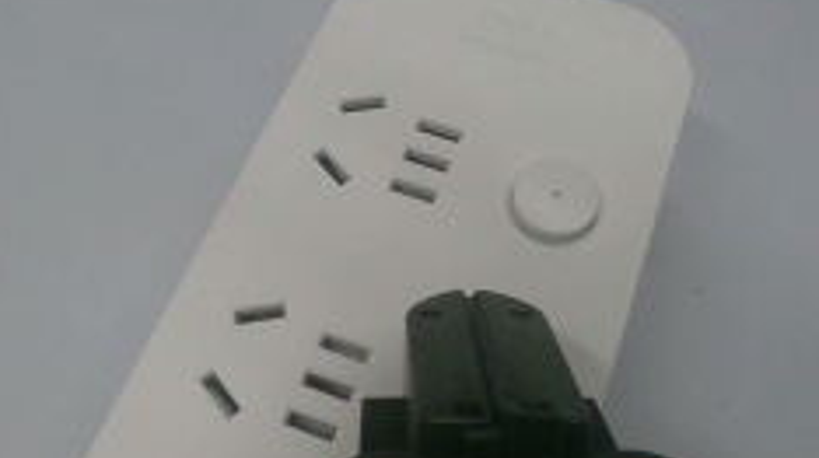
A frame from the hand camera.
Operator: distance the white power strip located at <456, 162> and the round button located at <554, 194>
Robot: 0.017 m
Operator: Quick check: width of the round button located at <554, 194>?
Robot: 0.014 m
